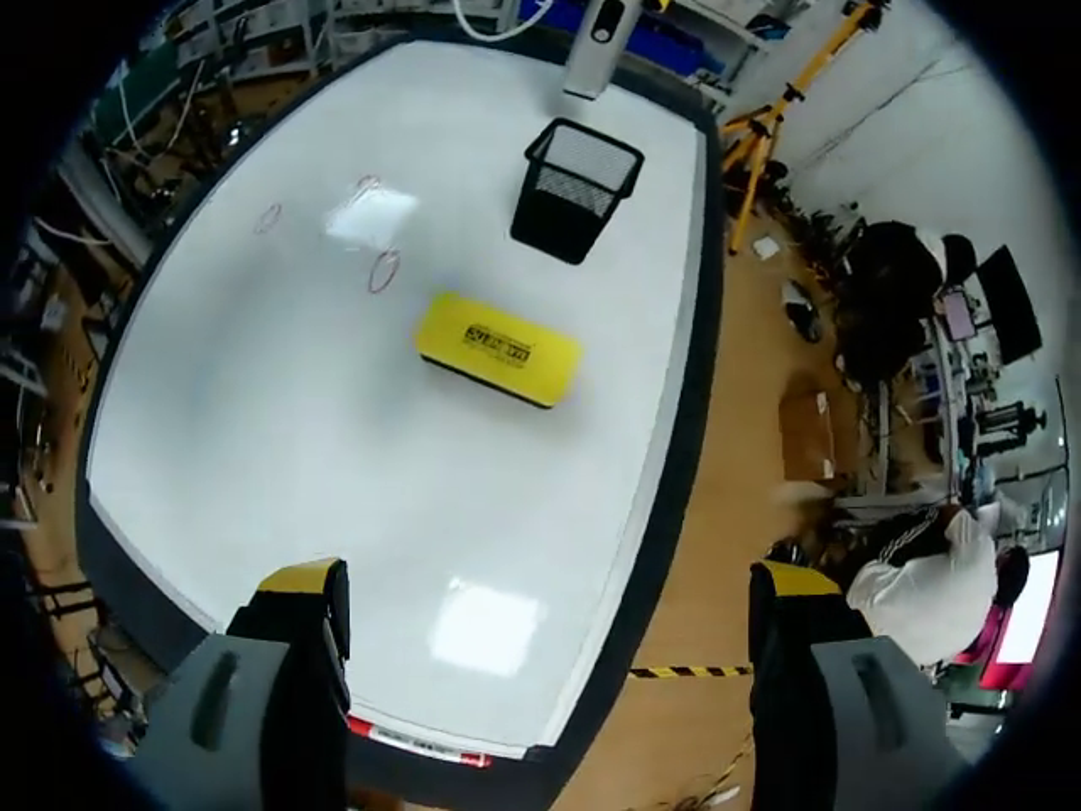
Measured end to end, the yellow eraser near (500, 350) is approximately 11.3 cm.
